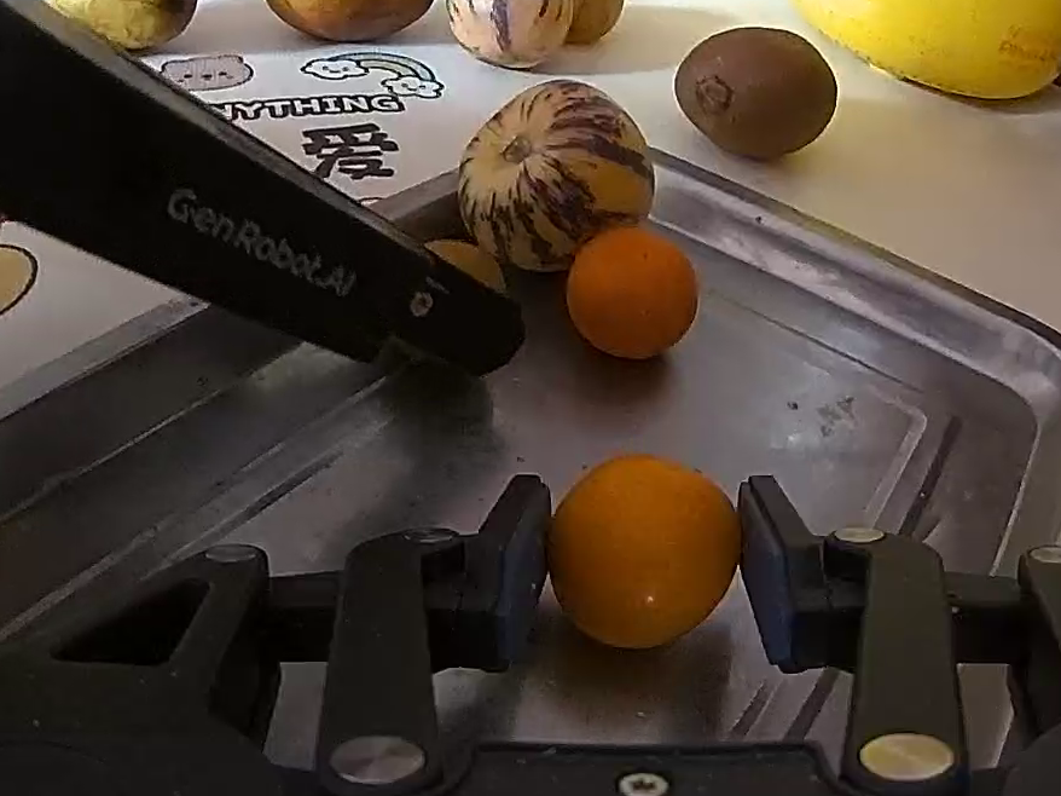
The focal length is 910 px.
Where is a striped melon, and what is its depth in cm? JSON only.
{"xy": [556, 171], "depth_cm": 22.4}
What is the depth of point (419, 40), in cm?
37.3
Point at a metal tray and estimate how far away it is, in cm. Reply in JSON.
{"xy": [898, 399], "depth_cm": 23.3}
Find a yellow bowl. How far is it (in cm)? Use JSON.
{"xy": [938, 6], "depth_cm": 39.8}
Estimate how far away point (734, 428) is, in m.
0.214
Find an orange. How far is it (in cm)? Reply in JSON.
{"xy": [643, 547], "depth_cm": 12.6}
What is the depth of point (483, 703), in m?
0.142
